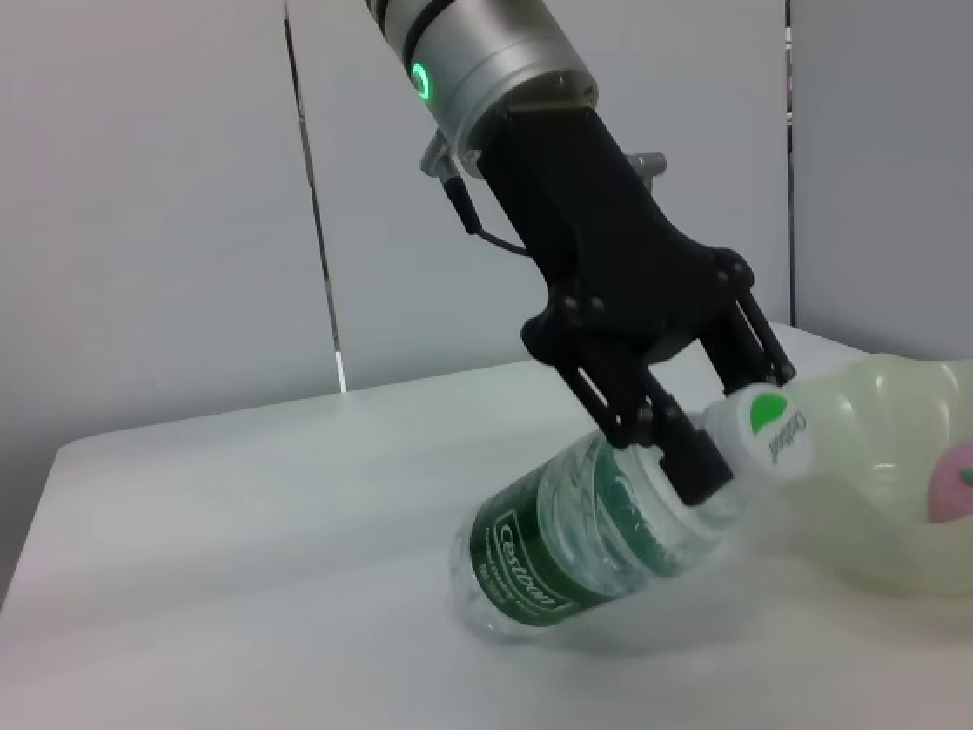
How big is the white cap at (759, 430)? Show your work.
Real size ≈ 3.1 cm
Edges: (740, 391), (785, 481)
Size in the image = √((785 − 740)² + (481 − 391)²) = 101 px
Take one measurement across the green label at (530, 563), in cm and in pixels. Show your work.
Real size ≈ 5.7 cm
Edges: (497, 494), (560, 623)
Size in the image = √((560 − 497)² + (623 − 494)²) = 144 px
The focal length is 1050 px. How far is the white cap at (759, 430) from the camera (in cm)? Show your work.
Depth = focal length × real size / size in the image = 1050 × 3.1 / 101 = 32.2 cm
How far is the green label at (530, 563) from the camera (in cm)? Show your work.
Depth = focal length × real size / size in the image = 1050 × 5.7 / 144 = 41.6 cm
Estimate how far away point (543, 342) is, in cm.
33.7
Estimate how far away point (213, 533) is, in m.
0.595
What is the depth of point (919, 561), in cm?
43.0
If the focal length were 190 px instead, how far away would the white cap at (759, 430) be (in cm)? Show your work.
Depth = focal length × real size / size in the image = 190 × 3.1 / 101 = 5.8 cm
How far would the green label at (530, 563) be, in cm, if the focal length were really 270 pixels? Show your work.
Depth = focal length × real size / size in the image = 270 × 5.7 / 144 = 10.7 cm
